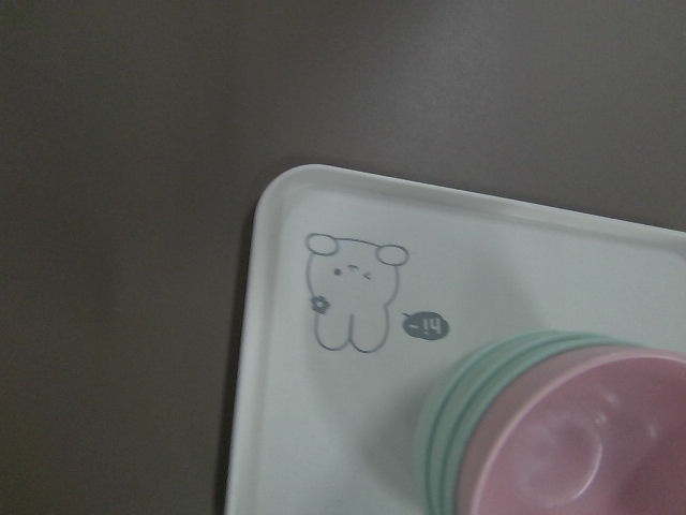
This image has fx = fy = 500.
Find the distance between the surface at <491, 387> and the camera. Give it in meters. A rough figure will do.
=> 0.24
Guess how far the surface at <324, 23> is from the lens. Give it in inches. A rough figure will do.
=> 11
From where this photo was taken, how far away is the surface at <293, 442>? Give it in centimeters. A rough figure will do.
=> 27
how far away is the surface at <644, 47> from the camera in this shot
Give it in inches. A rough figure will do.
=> 14
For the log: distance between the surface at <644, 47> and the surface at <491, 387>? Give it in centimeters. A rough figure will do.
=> 27
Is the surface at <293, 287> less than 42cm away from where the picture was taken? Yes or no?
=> yes
